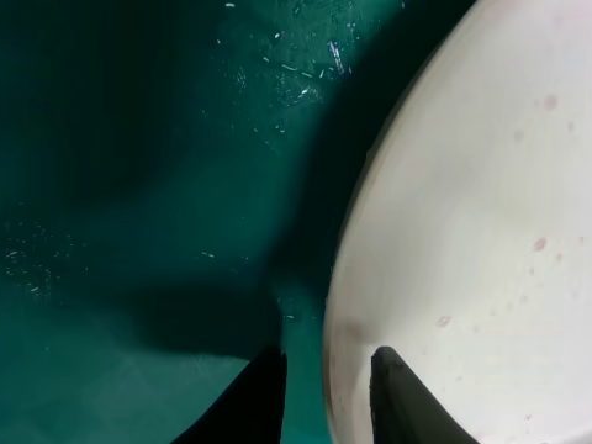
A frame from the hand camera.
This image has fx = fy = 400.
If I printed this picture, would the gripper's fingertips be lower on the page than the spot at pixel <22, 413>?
no
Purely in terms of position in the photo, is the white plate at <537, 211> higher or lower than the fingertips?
higher
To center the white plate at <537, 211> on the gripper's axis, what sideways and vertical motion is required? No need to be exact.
right: 6 cm, up: 3 cm
